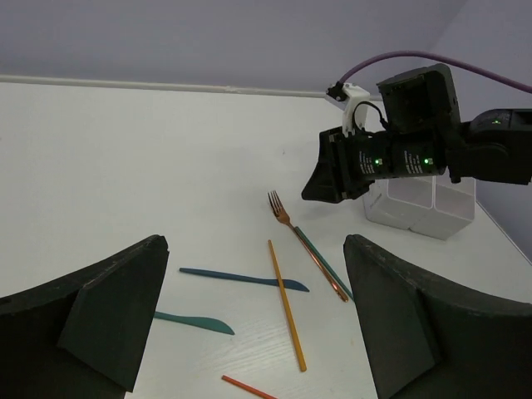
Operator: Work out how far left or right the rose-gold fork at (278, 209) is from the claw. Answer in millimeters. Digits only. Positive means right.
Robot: 23
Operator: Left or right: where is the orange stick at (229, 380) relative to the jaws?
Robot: left
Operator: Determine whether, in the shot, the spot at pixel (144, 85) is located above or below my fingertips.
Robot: above
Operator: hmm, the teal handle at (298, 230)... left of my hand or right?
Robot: right
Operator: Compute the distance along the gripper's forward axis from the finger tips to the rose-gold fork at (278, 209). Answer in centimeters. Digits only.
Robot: 26
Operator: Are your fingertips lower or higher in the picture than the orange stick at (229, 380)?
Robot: higher
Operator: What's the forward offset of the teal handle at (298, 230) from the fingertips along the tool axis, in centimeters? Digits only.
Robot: 22
